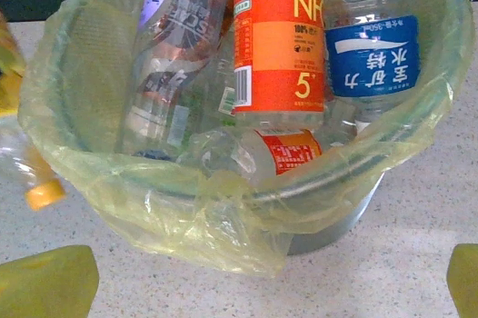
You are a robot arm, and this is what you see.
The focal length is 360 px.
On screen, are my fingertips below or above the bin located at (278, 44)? Below.
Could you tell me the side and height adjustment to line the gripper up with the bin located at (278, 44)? Right 0.2 inches; up 1.0 inches.
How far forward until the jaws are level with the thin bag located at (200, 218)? 2.2 inches.
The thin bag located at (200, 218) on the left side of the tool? Yes.
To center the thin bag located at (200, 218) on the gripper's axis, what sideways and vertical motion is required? Left 1.2 inches; down 1.3 inches.
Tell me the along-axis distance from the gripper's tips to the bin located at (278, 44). 5.5 inches.
